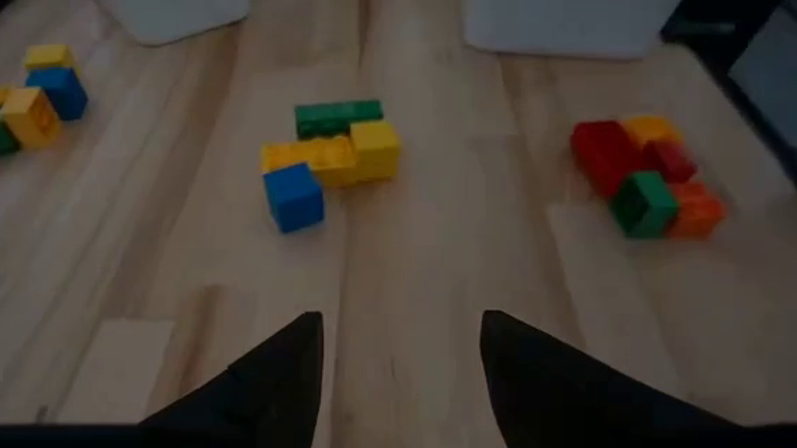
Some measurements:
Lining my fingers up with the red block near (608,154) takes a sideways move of 161mm to the right.
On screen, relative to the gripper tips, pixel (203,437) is lower.
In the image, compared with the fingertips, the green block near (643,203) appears higher.
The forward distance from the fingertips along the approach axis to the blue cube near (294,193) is 180mm.
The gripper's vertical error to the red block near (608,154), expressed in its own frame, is 15mm up.
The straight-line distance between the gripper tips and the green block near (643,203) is 247mm.
